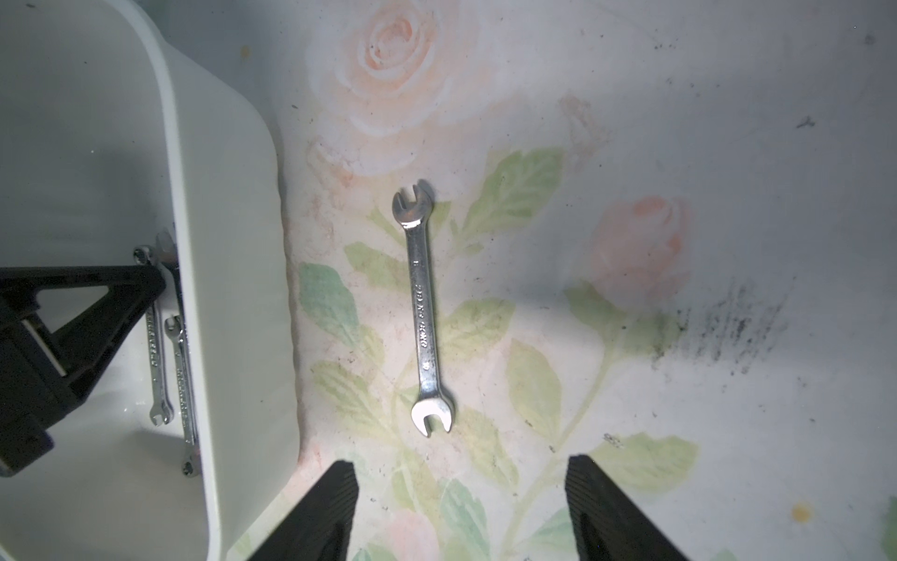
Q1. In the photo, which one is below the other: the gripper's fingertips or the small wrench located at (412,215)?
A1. the gripper's fingertips

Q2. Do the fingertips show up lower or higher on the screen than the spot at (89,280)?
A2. lower

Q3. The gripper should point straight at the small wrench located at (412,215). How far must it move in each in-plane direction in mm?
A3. 20 millimeters left; 47 millimeters up

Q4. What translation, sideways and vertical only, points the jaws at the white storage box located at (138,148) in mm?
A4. 200 millimeters left; 72 millimeters up

